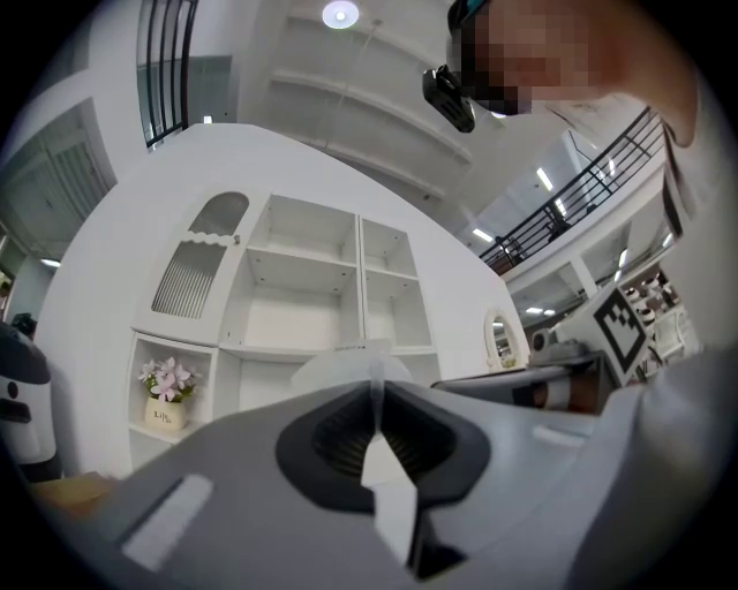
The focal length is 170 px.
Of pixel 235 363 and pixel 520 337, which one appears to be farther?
pixel 520 337

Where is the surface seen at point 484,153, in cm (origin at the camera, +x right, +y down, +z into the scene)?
(301.6, -373.6, 338.6)

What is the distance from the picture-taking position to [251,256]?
1.733 feet

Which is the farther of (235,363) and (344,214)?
(344,214)

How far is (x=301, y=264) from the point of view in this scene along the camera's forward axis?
60.2cm

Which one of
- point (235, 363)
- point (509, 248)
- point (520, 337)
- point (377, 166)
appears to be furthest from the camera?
point (377, 166)

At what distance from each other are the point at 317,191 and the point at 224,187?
72.0 cm

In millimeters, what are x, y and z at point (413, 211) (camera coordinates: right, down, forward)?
(424, -837, 1643)

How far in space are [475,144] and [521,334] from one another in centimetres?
475.6

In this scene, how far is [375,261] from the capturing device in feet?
3.418

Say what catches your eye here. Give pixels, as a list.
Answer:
- pack (347, 368)

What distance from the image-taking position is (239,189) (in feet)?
1.849

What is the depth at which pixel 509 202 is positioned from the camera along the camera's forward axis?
424.6 cm

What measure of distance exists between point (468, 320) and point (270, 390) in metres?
1.297

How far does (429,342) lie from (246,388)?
708mm

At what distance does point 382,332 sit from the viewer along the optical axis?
2.768 feet

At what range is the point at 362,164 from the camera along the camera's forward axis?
4.020 m

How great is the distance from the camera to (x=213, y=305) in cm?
37.1
